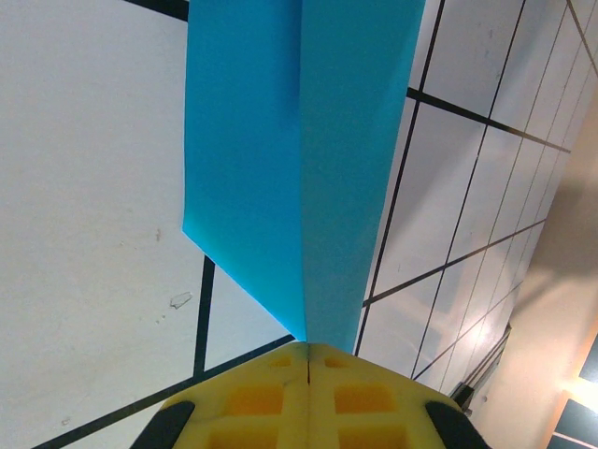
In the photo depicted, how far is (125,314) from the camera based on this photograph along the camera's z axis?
3.55 inches

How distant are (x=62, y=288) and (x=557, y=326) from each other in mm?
735

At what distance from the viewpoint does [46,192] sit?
0.229ft

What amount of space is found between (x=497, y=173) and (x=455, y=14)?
16.0cm

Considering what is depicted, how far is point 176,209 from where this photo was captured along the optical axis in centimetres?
9.1

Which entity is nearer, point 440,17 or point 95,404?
point 95,404

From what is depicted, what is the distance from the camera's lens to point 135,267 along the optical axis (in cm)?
8.8

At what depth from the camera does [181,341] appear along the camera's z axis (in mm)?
106

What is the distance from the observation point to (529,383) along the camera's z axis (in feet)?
2.118

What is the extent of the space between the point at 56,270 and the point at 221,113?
47mm

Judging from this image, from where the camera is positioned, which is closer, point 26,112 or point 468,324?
point 26,112

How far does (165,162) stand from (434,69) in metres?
0.131

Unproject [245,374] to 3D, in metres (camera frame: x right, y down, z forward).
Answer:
(-0.010, 0.030, 0.074)

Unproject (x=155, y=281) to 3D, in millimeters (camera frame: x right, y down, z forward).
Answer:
(-36, 14, 93)

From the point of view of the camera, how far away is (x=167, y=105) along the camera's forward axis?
0.081m

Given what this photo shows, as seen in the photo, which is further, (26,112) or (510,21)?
(510,21)

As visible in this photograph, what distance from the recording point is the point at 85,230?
7.7cm
